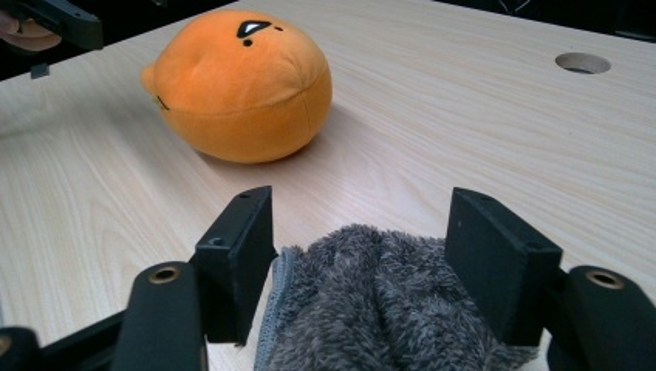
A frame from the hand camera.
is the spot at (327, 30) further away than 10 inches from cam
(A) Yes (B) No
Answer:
A
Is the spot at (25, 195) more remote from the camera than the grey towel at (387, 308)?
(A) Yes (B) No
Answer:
A
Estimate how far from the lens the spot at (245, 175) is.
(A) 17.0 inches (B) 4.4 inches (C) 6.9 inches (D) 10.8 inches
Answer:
D
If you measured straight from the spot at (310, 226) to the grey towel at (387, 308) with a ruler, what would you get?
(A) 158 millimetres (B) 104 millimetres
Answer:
B
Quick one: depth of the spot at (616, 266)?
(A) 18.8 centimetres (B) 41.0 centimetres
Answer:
A
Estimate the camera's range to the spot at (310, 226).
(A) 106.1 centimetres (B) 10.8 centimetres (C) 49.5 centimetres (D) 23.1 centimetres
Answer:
D
